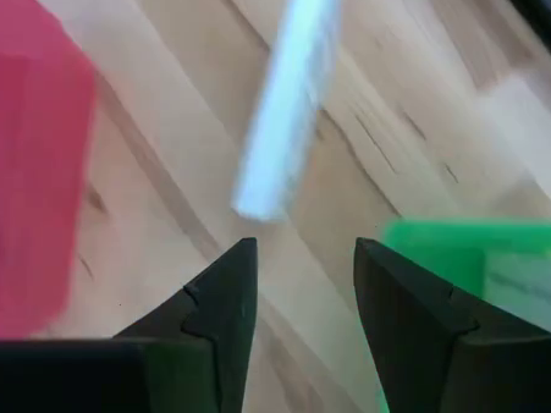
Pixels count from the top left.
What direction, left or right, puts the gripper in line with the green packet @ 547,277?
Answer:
right
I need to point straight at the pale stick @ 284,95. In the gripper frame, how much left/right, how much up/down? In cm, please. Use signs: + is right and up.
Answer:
-0.7, 3.6
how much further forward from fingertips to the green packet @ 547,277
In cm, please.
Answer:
4.6
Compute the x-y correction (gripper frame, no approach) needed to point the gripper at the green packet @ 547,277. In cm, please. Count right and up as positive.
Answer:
10.4, -3.6
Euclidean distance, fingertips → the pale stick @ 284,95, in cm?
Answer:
7.5
